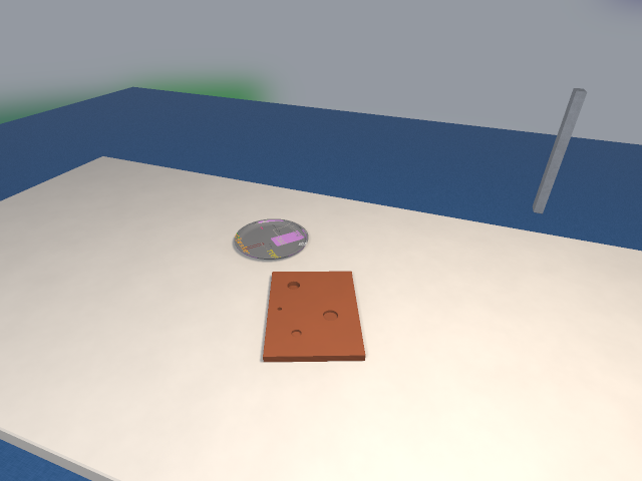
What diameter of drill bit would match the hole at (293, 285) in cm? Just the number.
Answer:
2
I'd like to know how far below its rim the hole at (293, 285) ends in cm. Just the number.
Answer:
1
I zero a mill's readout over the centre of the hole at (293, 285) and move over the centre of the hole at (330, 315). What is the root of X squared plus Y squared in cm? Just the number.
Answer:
9
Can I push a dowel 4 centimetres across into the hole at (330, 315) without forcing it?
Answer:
No
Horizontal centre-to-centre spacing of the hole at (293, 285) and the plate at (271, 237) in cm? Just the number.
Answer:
16
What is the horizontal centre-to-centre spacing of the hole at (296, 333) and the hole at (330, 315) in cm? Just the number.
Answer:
6
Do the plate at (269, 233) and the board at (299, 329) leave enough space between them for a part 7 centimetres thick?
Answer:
No
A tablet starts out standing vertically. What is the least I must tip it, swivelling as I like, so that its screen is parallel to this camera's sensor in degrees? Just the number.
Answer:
33
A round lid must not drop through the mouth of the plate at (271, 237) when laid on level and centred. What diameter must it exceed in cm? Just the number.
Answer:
13
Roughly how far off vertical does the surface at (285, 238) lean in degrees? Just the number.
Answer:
90
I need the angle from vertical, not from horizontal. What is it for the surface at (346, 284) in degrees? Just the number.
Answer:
90
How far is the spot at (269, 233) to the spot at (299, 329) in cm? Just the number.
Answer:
28
